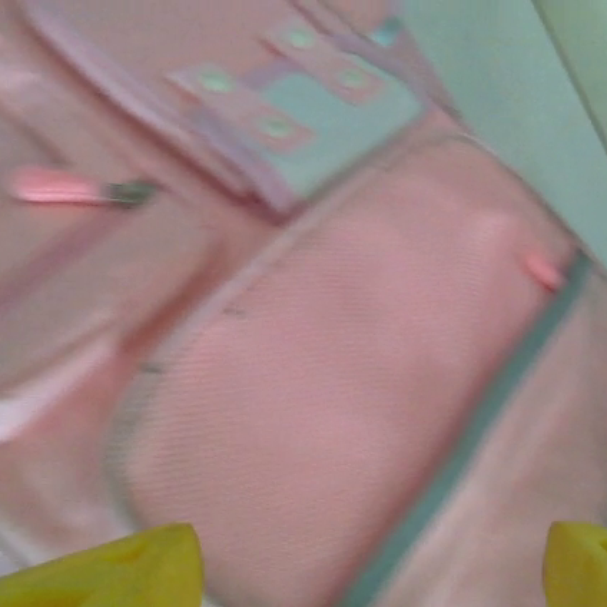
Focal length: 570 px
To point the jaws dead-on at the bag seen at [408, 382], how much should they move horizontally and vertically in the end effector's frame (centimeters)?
1.4cm right and 2.6cm down
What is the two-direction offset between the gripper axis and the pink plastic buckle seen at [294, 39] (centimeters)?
3.7cm left and 8.7cm up
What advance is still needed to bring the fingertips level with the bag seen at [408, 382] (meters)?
0.102m
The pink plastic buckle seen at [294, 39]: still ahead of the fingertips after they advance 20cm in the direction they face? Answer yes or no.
yes
